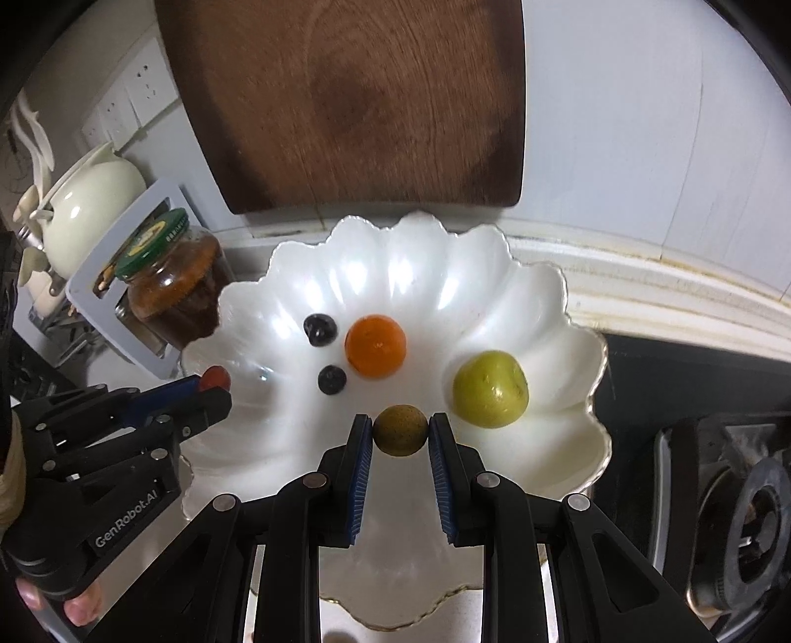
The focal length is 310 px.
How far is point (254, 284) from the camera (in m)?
0.235
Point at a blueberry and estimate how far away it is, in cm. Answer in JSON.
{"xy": [320, 327], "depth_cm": 24.0}
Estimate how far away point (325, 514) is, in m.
0.066
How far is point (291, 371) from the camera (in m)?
0.242
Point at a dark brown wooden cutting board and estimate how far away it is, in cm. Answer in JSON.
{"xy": [311, 101], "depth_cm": 15.4}
